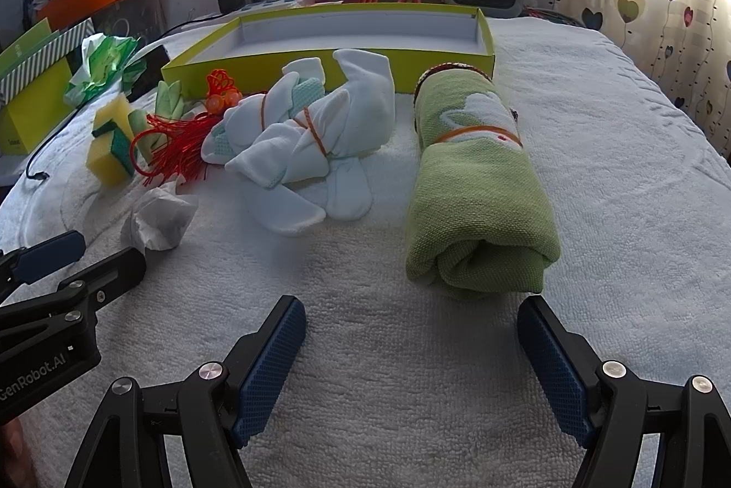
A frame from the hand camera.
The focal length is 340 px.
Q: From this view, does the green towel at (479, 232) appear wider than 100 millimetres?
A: no
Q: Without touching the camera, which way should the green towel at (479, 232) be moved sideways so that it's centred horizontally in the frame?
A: left
